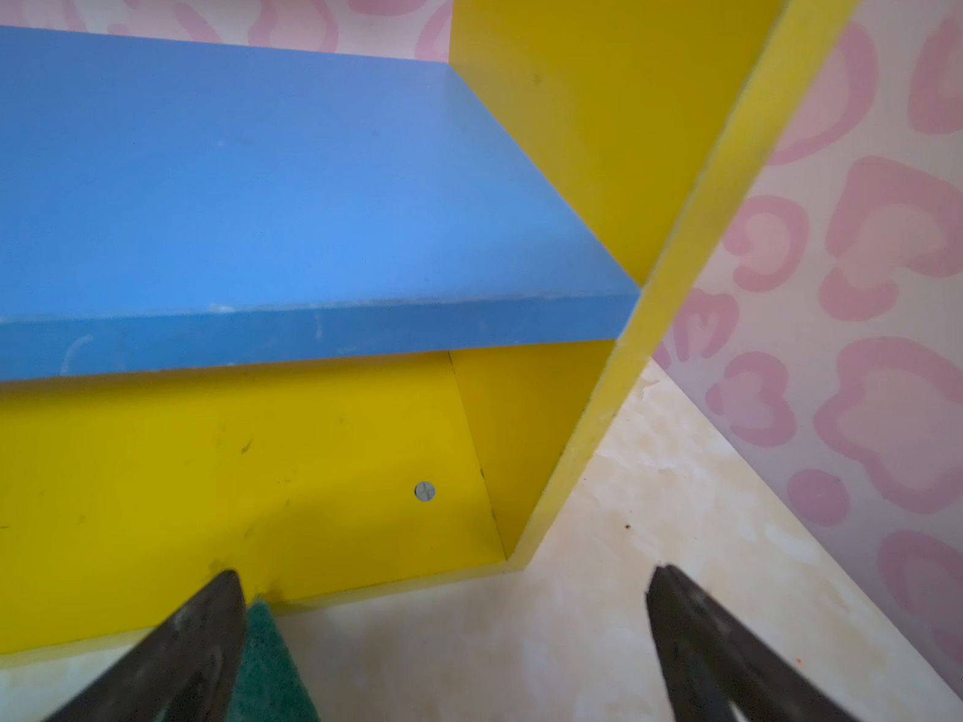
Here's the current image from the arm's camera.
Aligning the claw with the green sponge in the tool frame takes 2.2 in to the left and 2.4 in down.
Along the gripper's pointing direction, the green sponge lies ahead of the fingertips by 0.4 in.
